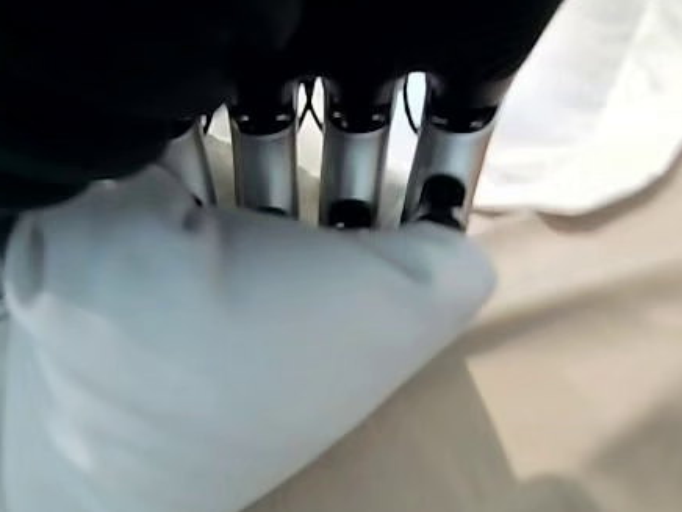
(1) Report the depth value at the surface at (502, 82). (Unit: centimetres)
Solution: 15.1 cm.
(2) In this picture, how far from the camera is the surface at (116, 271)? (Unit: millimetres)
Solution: 97 mm.
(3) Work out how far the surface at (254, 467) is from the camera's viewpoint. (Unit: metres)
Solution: 0.109 m.
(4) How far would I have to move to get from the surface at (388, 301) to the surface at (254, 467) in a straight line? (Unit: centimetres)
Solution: 4.9 cm.
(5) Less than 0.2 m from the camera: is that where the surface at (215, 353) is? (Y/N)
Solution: Y.
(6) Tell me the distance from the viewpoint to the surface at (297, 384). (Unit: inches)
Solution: 4.2 in.
